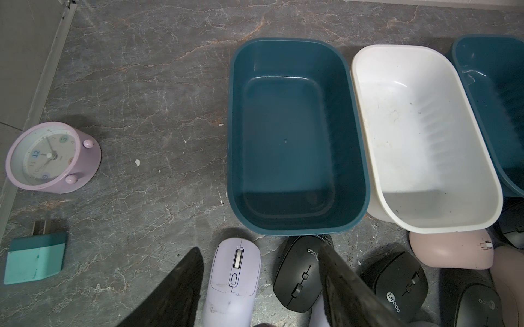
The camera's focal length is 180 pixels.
> Left or right: which way does the lilac mouse located at column 237, row 261 travel to reach the round alarm clock in this shot?
1: right 2: left
2
> Does the black mouse located at column 395, row 278 fall outside a 90 mm radius around the gripper's fingertips?
1: No 2: Yes
2
> If the gripper moves 300 mm forward, will its fingertips undershoot the round alarm clock?
1: No 2: Yes
1
> In image coordinates, must the lilac mouse located at column 237, row 261 move up or down to reach the round alarm clock?
1: down 2: up
2
